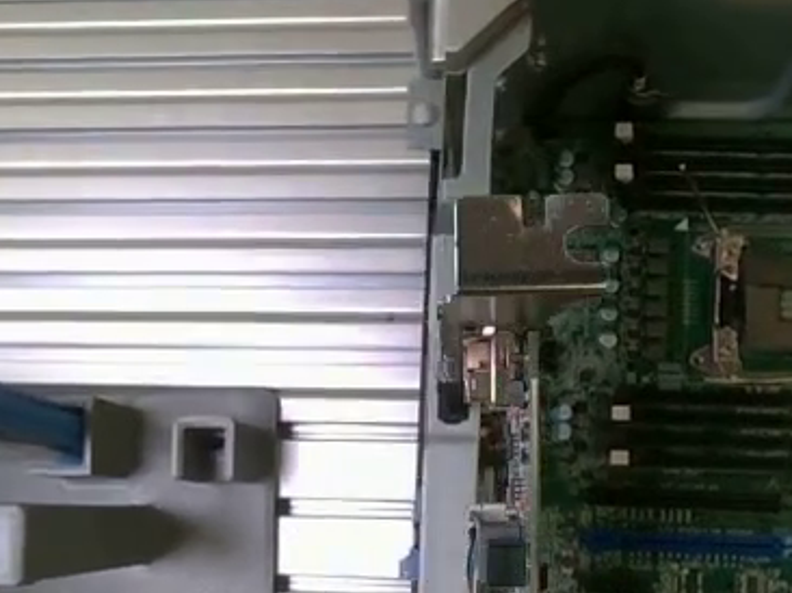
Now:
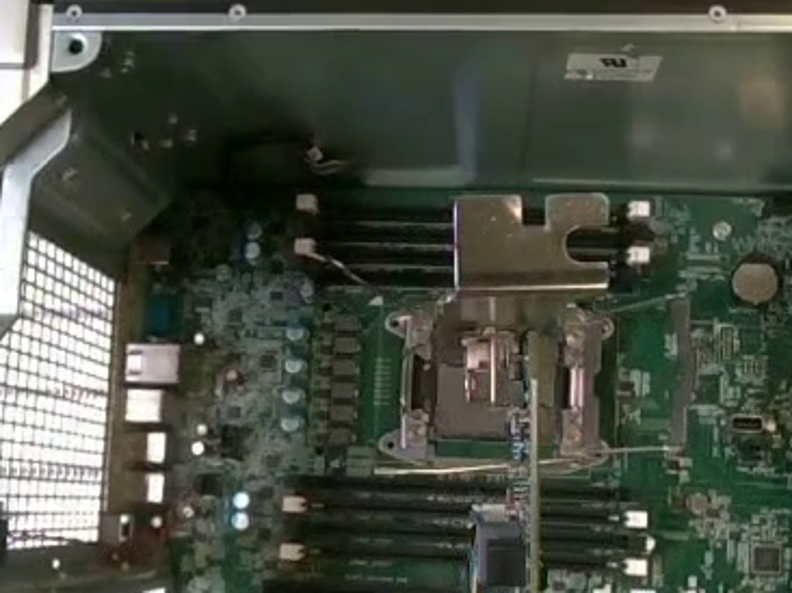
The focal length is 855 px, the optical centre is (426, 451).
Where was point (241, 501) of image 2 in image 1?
[563, 413]
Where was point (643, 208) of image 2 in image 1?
out of view
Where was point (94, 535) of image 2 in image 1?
hidden
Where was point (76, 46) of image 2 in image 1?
out of view
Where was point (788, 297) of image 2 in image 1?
out of view
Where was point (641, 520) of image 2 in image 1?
out of view
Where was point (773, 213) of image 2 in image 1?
out of view
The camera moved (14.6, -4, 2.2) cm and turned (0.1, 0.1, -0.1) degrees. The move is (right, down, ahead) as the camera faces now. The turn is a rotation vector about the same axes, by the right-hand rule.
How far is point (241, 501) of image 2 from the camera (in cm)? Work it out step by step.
Match in image 1: (563, 413)
Lens distortion: small
Without the rotation = (563, 413) rotated by (-0.1, -0.1, 0.1) degrees = (562, 415)
Disparity in x = 562 - 241 = 321 px
Pixels from centre = 562 - 426 = 136 px
Depth = (focal length * move right - pixels from centre * move ahead) / disparity = (855 * 14.6 - 136 * 2.2) / 321 = (12483 - 299.2) / 321 = 12183.8 / 321 = 38.0 cm
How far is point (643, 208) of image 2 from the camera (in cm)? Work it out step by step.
Match in image 1: out of view, so can't triangulate
Estimated depth: about 36.9 cm
